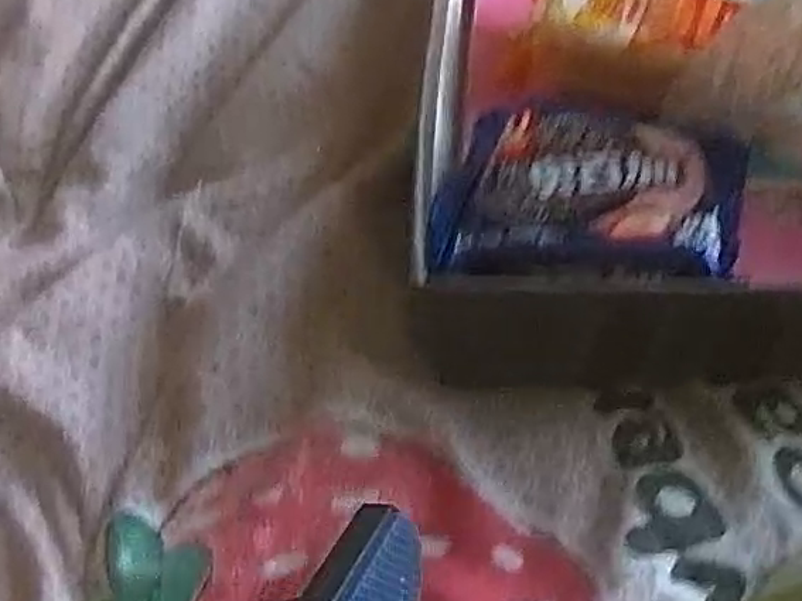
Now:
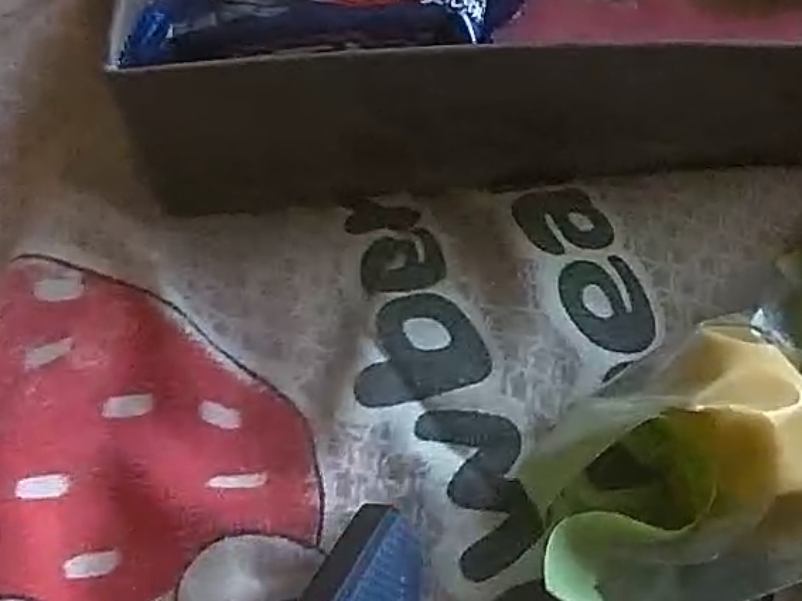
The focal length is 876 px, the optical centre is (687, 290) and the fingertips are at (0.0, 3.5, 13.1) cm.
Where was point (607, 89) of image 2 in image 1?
out of view
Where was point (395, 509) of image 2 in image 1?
out of view
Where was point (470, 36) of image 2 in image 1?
[712, 272]
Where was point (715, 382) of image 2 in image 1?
out of view
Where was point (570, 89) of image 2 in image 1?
[784, 314]
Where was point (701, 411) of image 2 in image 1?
out of view
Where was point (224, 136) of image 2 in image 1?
[507, 336]
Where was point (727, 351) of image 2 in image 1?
out of view
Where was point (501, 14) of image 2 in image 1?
[732, 252]
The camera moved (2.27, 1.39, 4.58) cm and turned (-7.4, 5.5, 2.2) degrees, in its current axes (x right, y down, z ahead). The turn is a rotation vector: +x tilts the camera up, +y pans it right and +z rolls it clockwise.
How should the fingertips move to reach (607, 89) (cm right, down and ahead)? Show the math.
Same point in image 1: out of view, so can't triangulate
Depth by eye ≈ 14.3 cm
Right of the camera = (x - centre x) × depth / focal length = (607 - 687) × 14.3 / 876 = -1.3 cm
Down from the camera = (y - centre y) × depth / focal length = (89 - 290) × 14.3 / 876 = -3.3 cm
From the fingertips = (right, down, depth) - fingertips = (-1.3, -3.3, 14.3) - (0.0, 3.5, 13.1) = (-1.3, -6.8, 1.2) cm
Between the fingers? no
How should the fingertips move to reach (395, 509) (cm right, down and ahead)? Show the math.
Same point in image 1: out of view, so can't triangulate
Depth by eye ≈ 11.1 cm
Right of the camera ≈ -3.9 cm
Down from the camera ≈ 3.0 cm
From the fingertips = (right, down, depth) - fingertips = (-3.9, 3.0, 11.1) - (0.0, 3.5, 13.1) = (-3.9, -0.5, -2.0) cm
Between the fingers? maybe
